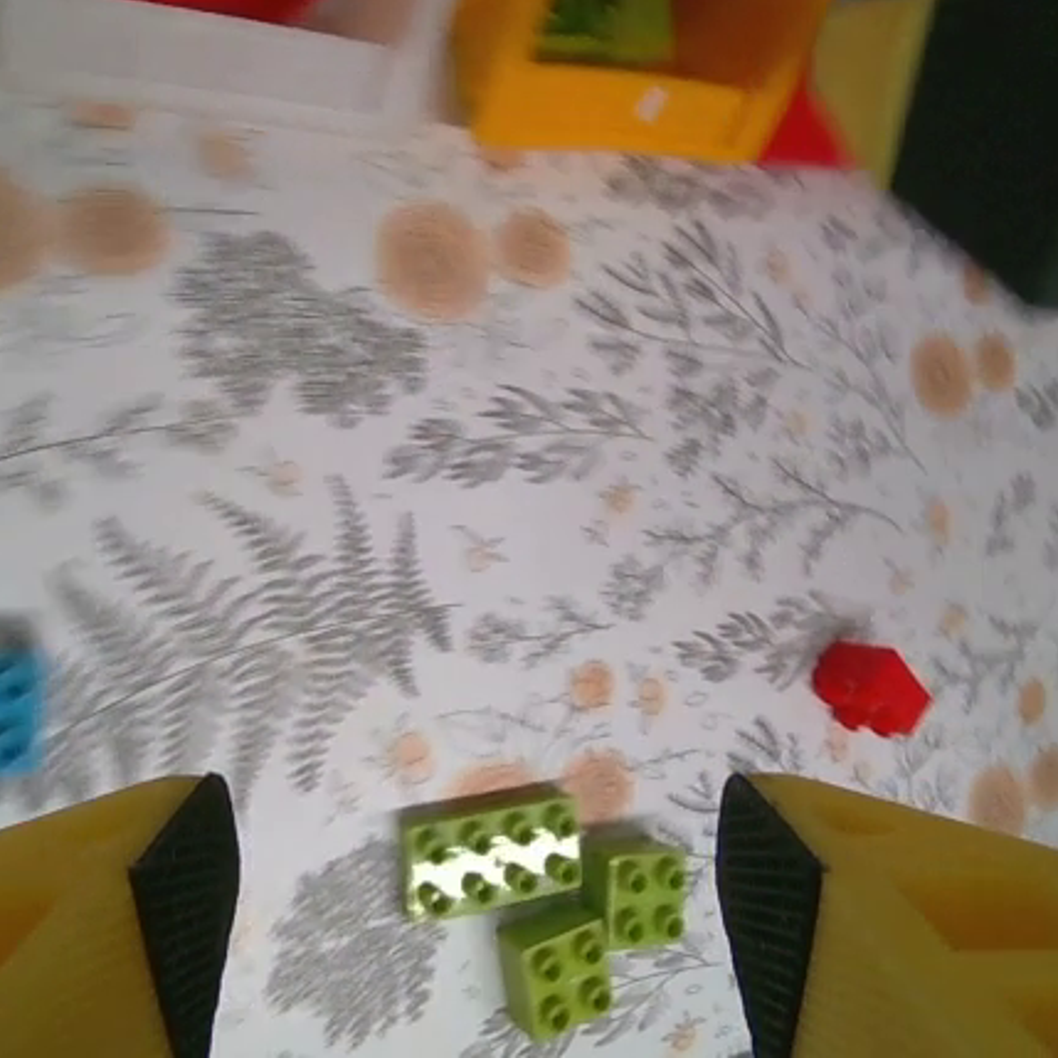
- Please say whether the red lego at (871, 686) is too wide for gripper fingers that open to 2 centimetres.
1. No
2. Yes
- 2
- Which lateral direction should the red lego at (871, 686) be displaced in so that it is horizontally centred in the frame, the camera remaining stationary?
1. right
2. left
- 2
